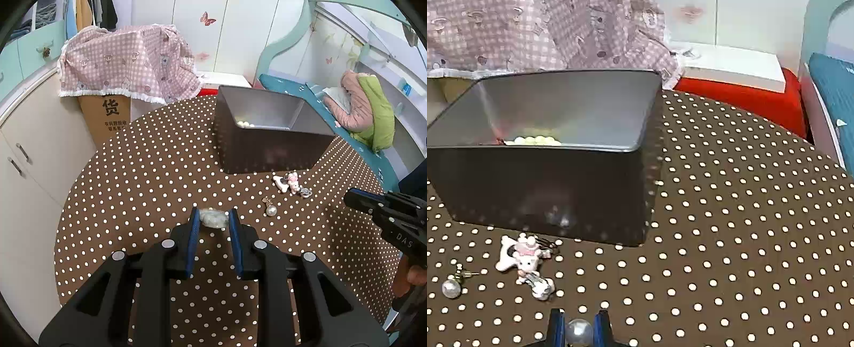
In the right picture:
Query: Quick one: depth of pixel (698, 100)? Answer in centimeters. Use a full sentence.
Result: In camera coordinates, pixel (698, 100) has a depth of 32.0 centimeters.
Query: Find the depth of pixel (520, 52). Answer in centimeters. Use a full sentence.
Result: Along the camera's viewing axis, pixel (520, 52) is 75.3 centimeters out.
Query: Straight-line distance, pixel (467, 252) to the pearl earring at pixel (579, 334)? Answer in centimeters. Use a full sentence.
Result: The distance of pixel (467, 252) from the pearl earring at pixel (579, 334) is about 12.4 centimeters.
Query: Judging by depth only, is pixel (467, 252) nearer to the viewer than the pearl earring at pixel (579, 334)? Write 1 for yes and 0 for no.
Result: 0
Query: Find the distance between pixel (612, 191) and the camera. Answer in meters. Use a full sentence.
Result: From the viewpoint of this photo, pixel (612, 191) is 0.164 meters away.
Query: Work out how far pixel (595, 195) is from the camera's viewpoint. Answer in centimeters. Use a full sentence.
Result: From the lens, pixel (595, 195) is about 16.8 centimeters away.
